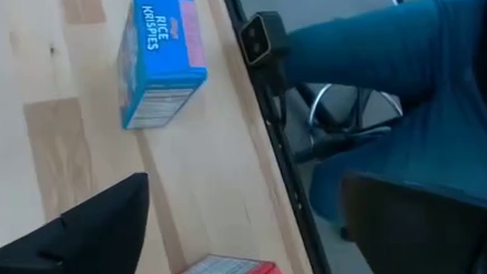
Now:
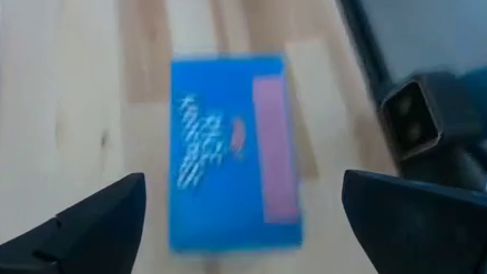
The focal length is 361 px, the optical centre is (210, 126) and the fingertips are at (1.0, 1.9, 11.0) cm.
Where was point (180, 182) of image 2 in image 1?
[149, 46]
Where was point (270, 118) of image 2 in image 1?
[189, 22]
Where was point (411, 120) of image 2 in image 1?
[254, 42]
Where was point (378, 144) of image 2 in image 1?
[237, 58]
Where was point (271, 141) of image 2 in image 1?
[191, 33]
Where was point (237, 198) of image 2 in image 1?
[177, 56]
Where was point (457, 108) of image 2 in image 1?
[280, 32]
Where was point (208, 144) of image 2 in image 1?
[161, 29]
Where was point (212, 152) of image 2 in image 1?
[164, 33]
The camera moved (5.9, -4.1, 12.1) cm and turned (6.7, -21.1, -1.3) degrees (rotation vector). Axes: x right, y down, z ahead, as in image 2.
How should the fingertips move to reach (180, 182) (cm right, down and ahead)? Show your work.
In image 1: (149, 46)
Lens distortion: small
Without the rotation = (149, 46) rotated by (-6.7, 21.1, 1.3) degrees = (285, 90)
Shift in x = 285 − 180 = 105 px
Pixels from centre = 285 − 210 = 75 px
Depth = (focal length × move right − pixels from centre × move ahead) / shift = (361 × 5.9 − 75 × 12.1) / 105 = (2129.9 − 907.5) / 105 = 1222.4 / 105 = 11.6 cm
Right of the camera = (x − centre x) × depth / focal length = (180 − 210) × 11.6 / 361 = -1.0 cm
Down from the camera = (y − centre y) × depth / focal length = (182 − 126) × 11.6 / 361 = 1.8 cm
Offset = (right, down, depth) − fingertips = (-1.0, 1.8, 11.6) − (1.0, 1.9, 11.0) = (-2.0, -0.1, 0.6) cm
Would the fingertips close on that exact spot? maybe
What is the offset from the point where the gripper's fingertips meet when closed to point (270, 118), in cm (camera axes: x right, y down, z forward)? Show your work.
In image 1: (189, 22)
Lens distortion: small
Without the rotation = (189, 22) rotated by (-6.7, 21.1, 1.3) degrees = (327, 64)
Shift in x = 327 − 270 = 57 px
Pixels from centre = 327 − 210 = 117 px
Depth = (focal length × move right − pixels from centre × move ahead) / shift = (361 × 5.9 − 117 × 12.1) / 57 = (2129.9 − 1415.7) / 57 = 714.2 / 57 = 12.5 cm
Right of the camera = (x − centre x) × depth / focal length = (270 − 210) × 12.5 / 361 = 2.1 cm
Down from the camera = (y − centre y) × depth / focal length = (118 − 126) × 12.5 / 361 = -0.3 cm
Offset = (right, down, depth) − fingertips = (2.1, -0.3, 12.5) − (1.0, 1.9, 11.0) = (1.1, -2.2, 1.5) cm
Would the fingertips close on that exact spot? no
